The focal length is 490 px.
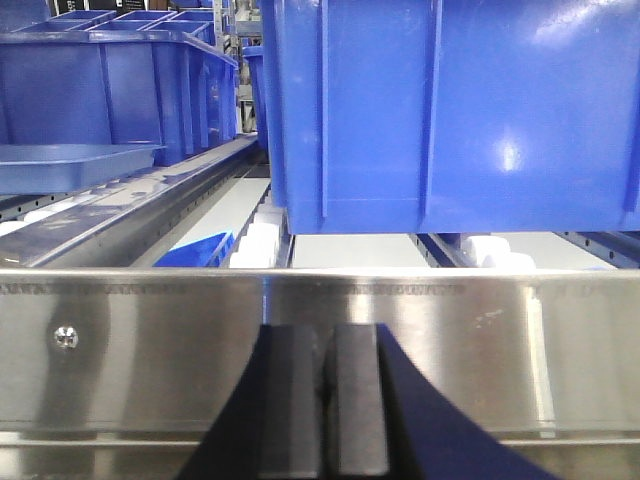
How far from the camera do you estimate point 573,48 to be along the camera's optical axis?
0.989 feet

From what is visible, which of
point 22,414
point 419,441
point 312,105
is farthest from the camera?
point 312,105

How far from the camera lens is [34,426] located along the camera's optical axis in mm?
203

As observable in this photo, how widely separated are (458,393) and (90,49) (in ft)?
2.08

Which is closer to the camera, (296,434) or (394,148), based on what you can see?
(296,434)

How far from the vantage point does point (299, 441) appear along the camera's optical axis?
0.237 ft

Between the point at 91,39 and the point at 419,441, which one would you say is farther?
the point at 91,39

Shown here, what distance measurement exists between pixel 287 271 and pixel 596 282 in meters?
0.13

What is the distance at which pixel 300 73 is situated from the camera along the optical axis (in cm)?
29.9

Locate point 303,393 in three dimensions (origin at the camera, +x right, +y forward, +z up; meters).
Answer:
(-0.003, 0.083, -0.028)

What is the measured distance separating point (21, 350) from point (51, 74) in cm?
55.6

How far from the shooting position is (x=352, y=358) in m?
0.09

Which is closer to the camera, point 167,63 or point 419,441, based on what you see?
point 419,441

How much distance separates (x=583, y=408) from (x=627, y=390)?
0.068 feet

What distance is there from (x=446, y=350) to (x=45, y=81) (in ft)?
2.11

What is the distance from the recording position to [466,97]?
305 millimetres

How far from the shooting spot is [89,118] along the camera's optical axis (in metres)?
0.65

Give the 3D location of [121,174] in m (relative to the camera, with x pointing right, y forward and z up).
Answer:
(-0.207, 0.519, 0.052)

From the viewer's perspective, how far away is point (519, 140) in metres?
0.32

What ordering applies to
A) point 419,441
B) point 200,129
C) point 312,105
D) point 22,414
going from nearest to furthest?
point 419,441
point 22,414
point 312,105
point 200,129

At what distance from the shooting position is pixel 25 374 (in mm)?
198

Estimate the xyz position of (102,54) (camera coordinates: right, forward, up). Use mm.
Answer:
(-283, 651, 221)

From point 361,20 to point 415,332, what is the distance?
7.27 inches
